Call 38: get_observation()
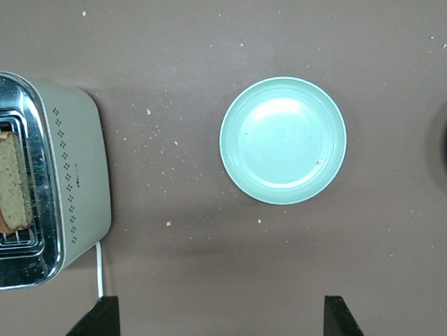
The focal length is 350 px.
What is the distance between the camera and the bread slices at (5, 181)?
0.367 metres
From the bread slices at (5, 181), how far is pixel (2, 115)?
0.077 metres
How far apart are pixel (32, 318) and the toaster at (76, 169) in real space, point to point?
0.336 metres
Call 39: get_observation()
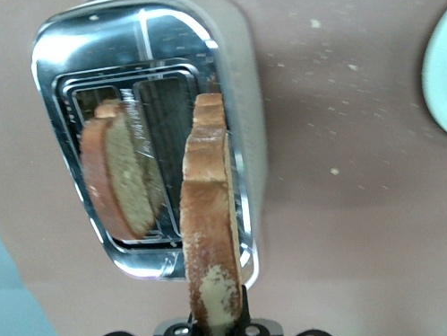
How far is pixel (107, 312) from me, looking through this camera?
0.668 metres
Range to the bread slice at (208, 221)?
0.110 metres
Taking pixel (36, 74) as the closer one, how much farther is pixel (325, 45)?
0.121 metres
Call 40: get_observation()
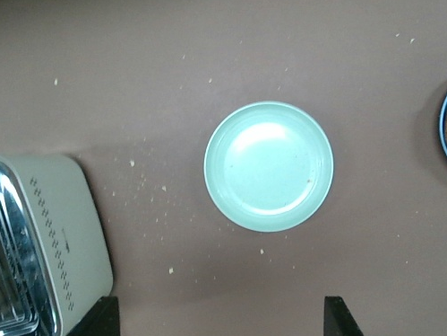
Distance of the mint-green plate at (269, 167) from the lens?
0.548 metres
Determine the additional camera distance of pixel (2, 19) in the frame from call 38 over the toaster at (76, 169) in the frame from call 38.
0.100 metres
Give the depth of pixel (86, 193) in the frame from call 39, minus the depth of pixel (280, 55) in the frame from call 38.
-0.241 metres
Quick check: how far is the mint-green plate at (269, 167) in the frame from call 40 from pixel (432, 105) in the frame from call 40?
0.280 metres
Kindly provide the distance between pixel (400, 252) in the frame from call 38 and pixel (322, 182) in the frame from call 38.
0.191 metres
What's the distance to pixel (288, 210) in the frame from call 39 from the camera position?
0.494 metres
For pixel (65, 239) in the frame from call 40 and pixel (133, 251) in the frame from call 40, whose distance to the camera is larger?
pixel (133, 251) in the frame from call 40
